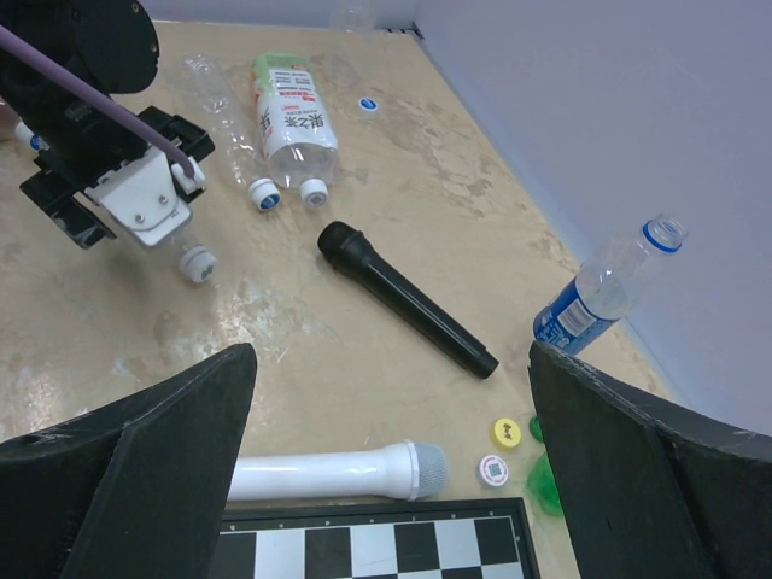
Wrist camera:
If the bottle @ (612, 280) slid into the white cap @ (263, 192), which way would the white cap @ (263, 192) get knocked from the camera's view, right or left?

left

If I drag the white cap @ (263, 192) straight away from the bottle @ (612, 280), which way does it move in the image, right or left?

left

